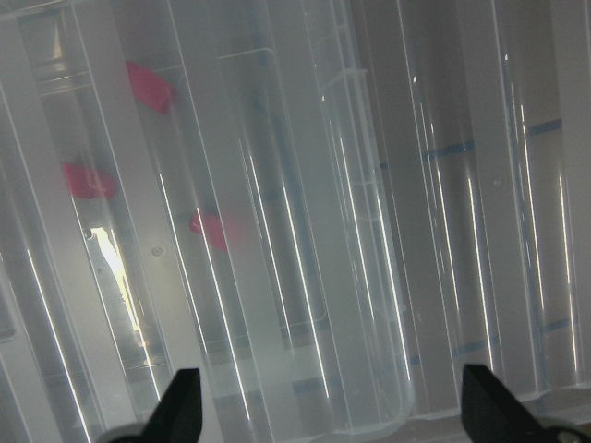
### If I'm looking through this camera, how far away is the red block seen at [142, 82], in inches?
17.6 in

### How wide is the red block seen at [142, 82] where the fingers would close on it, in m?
0.033 m

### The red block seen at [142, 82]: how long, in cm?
5.1 cm

